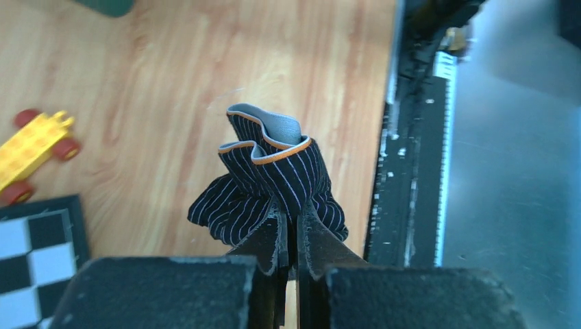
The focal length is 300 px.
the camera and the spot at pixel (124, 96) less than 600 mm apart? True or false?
True

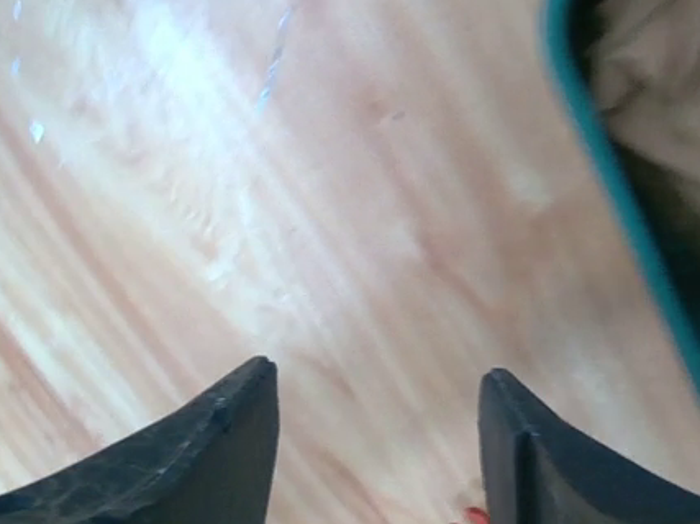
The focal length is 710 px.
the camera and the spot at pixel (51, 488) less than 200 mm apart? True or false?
True

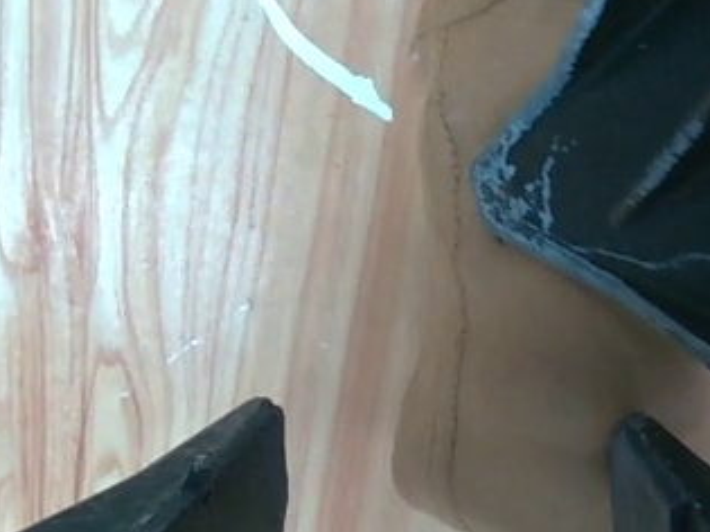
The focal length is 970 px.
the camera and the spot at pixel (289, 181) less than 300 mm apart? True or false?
True

